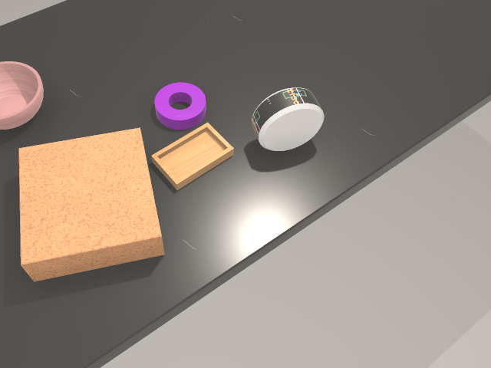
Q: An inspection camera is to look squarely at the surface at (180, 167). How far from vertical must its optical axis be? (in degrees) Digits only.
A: 0
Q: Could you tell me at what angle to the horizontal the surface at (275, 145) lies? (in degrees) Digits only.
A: 90
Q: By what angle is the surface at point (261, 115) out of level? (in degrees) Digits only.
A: 60
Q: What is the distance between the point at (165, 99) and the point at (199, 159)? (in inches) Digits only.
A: 4
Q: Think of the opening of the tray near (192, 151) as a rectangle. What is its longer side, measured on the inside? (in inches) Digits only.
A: 3
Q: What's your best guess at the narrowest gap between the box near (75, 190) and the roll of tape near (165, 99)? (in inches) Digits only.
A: 2
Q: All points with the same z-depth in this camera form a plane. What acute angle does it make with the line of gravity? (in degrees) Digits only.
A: 56
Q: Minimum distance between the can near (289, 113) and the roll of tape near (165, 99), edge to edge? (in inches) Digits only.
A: 3
